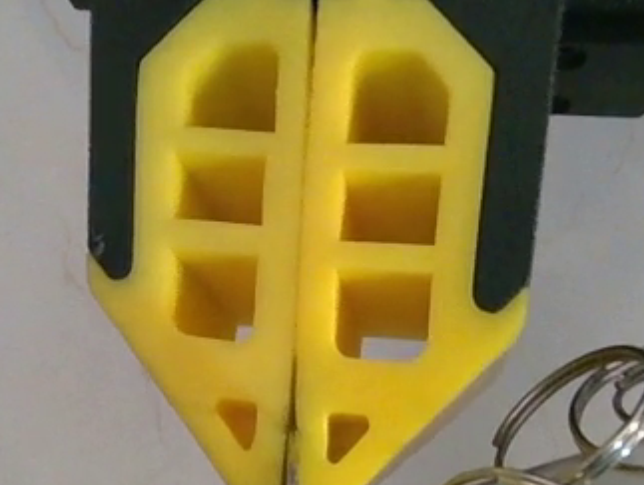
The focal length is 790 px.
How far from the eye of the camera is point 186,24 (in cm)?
9.0

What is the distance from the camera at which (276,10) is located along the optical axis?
88mm

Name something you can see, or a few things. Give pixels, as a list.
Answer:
- keyring (593,452)

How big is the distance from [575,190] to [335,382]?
9.46 inches

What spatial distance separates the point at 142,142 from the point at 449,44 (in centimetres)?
3.6

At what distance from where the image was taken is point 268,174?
0.09m

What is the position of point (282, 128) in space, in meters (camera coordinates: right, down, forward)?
(-0.005, -0.013, 0.088)

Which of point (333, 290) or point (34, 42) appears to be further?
point (34, 42)

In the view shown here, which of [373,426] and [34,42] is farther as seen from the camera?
[34,42]

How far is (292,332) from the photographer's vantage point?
88 mm

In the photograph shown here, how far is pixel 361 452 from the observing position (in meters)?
0.09

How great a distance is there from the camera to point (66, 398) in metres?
0.28

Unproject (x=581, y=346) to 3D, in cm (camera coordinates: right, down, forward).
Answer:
(8.8, 3.5, 26.9)

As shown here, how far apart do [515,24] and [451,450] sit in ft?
0.64

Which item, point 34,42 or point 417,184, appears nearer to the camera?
point 417,184

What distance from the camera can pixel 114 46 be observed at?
91 mm

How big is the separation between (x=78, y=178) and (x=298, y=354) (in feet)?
0.93

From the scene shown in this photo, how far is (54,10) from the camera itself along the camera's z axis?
417 mm
